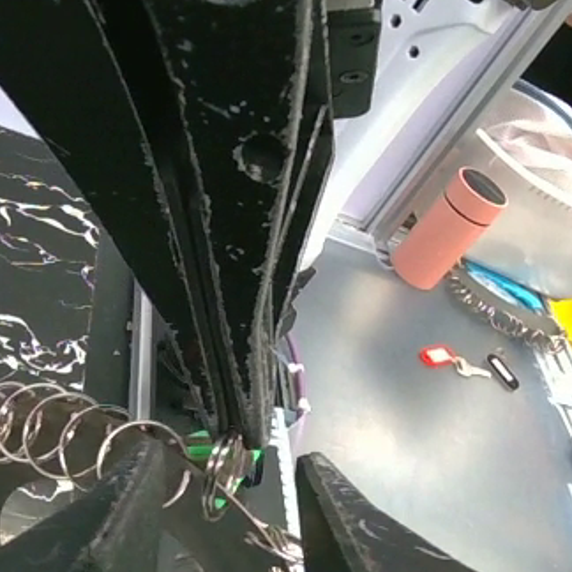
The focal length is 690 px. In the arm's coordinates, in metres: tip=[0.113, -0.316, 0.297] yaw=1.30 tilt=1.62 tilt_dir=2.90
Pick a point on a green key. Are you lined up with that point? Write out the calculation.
Green key: at (200, 454)
Going straight down, the gripper lands at: (207, 499)
Offset right in the picture ≈ -0.002 m
Offset up in the picture ≈ 0.013 m
Picture right, in the arm's axes = (cos(yaw), sin(yaw)) = (cos(1.30), sin(1.30)) = (0.267, 0.964)
Picture up, in the arm's axes = (-sin(yaw), cos(yaw)) = (-0.964, 0.267)
Move = offset right · picture right + offset up · picture up = -0.002 · (0.267, 0.964) + 0.013 · (-0.964, 0.267) = (-0.013, 0.002) m
New position = tip + move = (0.113, -0.316) + (-0.013, 0.002) = (0.100, -0.314) m
Distance to move = √((-0.013)² + 0.002²) = 0.013 m
Lined up (within 0.02 m)? 0.013 < 0.02, so yes
